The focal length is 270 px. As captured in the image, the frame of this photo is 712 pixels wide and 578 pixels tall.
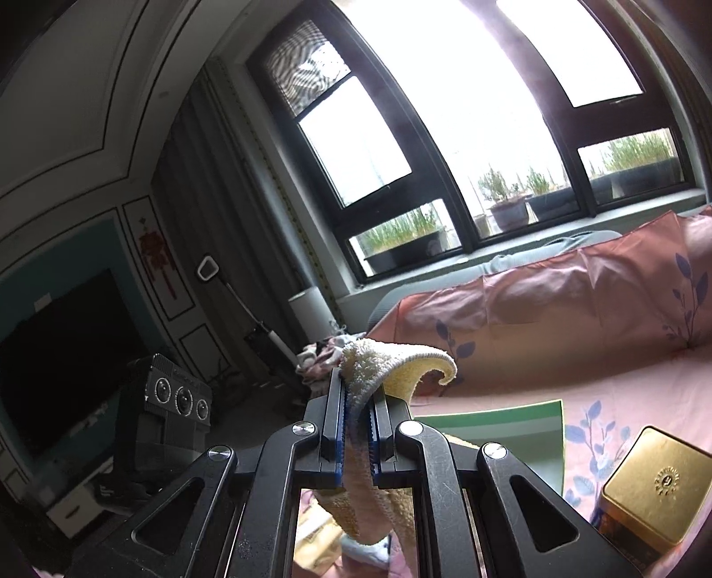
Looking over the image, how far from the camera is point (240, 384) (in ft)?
7.459

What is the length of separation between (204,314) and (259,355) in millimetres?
1252

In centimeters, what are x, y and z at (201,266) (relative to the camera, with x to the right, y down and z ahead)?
(-76.8, -19.5, 122.7)

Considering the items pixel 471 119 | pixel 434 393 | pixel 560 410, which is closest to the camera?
pixel 560 410

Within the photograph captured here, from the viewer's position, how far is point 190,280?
2196 mm

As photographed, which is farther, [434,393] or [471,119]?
[471,119]

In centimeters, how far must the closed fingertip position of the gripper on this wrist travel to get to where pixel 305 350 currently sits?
78.4

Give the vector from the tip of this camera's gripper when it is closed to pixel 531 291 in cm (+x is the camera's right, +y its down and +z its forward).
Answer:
(36.4, -6.3, 35.1)

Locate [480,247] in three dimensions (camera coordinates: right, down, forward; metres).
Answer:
(0.571, -0.257, 1.121)

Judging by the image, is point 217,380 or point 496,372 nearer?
point 496,372

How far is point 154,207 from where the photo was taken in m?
2.027

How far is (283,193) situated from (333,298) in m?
0.650

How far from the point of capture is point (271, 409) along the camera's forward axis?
182.3 cm

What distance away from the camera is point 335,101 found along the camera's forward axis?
1115 mm

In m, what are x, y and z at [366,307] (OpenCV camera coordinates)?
(0.064, 0.017, 1.410)

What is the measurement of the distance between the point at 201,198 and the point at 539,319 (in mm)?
2108

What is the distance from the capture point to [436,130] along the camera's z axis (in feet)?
3.276

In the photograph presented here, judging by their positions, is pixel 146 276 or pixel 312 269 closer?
pixel 312 269

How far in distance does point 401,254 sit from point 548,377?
1.042 meters

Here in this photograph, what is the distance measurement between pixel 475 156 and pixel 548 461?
3.786 feet

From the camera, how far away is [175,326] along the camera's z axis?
2.043m

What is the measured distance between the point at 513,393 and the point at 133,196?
3063 millimetres

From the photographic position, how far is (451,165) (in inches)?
41.43

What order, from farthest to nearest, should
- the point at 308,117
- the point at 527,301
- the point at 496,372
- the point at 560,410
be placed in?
the point at 308,117, the point at 496,372, the point at 527,301, the point at 560,410

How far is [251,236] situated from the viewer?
1484 mm

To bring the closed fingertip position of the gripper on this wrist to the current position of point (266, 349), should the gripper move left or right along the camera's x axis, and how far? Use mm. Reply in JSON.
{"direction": "left", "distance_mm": 463}

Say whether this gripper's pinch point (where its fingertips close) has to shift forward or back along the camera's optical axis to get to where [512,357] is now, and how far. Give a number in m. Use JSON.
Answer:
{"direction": "forward", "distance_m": 0.377}
